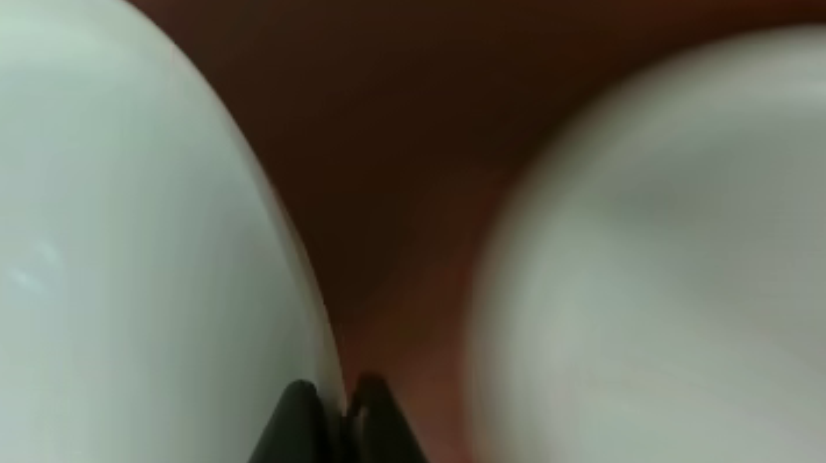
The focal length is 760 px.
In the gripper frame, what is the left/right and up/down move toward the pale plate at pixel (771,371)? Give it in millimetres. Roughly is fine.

128 to the right, 71 down

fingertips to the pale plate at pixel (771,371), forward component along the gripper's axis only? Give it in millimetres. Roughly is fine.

98

